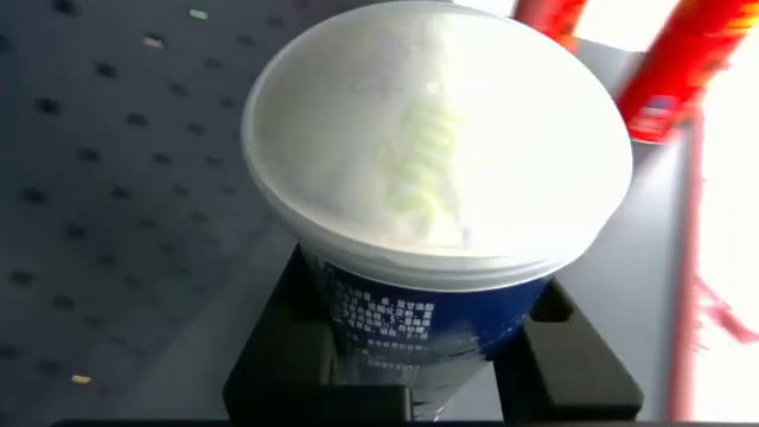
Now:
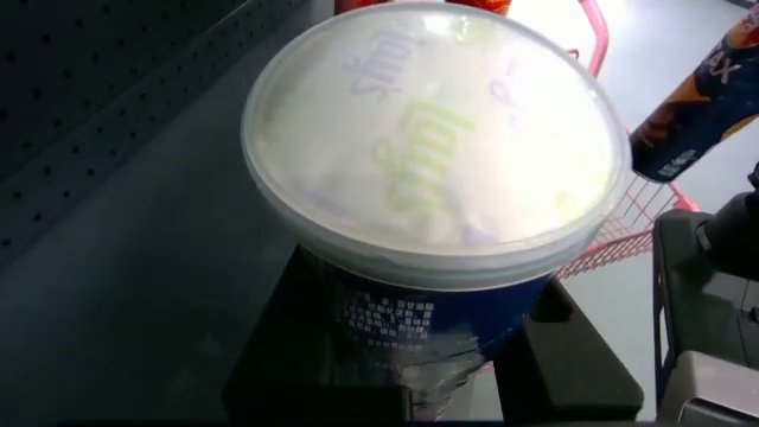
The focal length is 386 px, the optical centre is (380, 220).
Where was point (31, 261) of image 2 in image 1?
[180, 338]
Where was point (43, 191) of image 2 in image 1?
[195, 262]
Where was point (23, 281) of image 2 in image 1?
[173, 363]
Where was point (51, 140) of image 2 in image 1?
[208, 209]
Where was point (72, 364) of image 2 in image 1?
out of view
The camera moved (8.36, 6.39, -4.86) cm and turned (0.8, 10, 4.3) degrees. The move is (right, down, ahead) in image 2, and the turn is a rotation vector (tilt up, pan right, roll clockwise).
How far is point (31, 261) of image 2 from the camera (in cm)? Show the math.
Same point in image 1: (180, 338)
Lens distortion: small
With the camera's turn undone = (180, 338) rotated by (-0.8, -10, -4.3) degrees = (95, 377)
Disparity in y = 377 − 261 = 116 px
Pixels from centre = 377 − 220 = 157 px
Depth = (focal length × move down − pixels from centre × move ahead) ÷ disparity = (386 × 6.39 − 157 × (-4.86)) ÷ 116 = (2466.54 − (-763.02)) ÷ 116 = 3229.56 ÷ 116 = 27.8 cm
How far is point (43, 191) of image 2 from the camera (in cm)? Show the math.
Same point in image 1: (195, 262)
Lens distortion: small
With the camera's turn undone = (195, 262) rotated by (-0.8, -10, -4.3) degrees = (108, 290)
Disparity in y = 290 − 191 = 99 px
Pixels from centre = 290 − 220 = 70 px
Depth = (focal length × move down − pixels from centre × move ahead) ÷ disparity = (386 × 6.39 − 70 × (-4.86)) ÷ 99 = (2466.54 − (-340.2)) ÷ 99 = 2806.74 ÷ 99 = 28.4 cm
